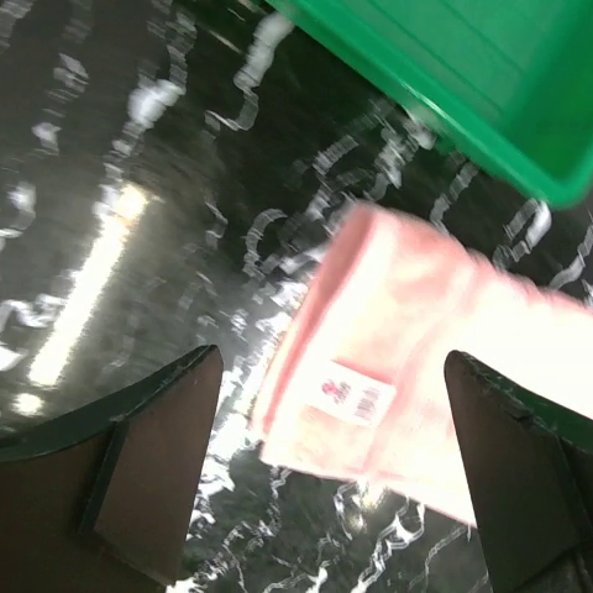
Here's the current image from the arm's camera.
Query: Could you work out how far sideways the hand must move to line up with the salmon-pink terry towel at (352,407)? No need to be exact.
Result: Right 1 cm
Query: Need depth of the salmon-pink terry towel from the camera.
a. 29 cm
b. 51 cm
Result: a.
